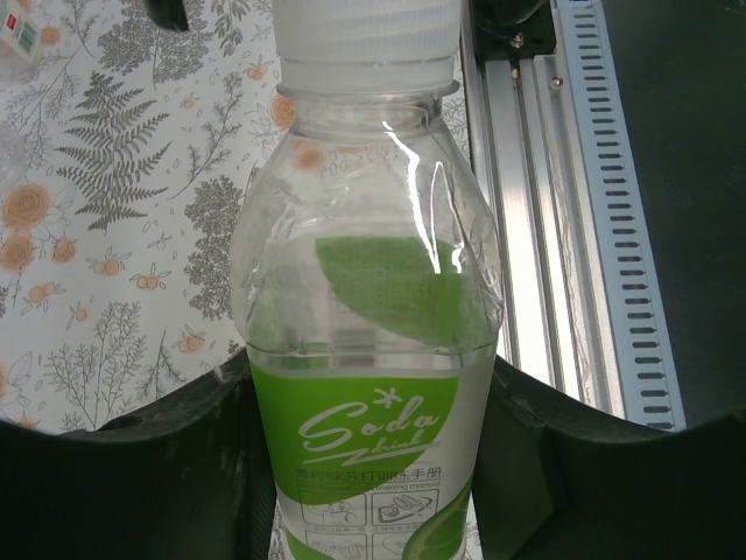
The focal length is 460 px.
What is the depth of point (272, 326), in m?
0.085
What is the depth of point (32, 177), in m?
0.385
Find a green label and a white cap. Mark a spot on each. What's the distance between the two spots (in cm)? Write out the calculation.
Green label: pixel (353, 431), depth ≈ 9.0 cm
White cap: pixel (338, 46), depth ≈ 6.9 cm
Difference across the image ≈ 6.5 cm
Depth difference = 9.0 - 6.9 = 2.1 cm
Straight-line distance = √(difference across the image² + depth difference²) = √(6.5² + 2.1²) = 6.8 cm
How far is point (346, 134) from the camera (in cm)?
7.7
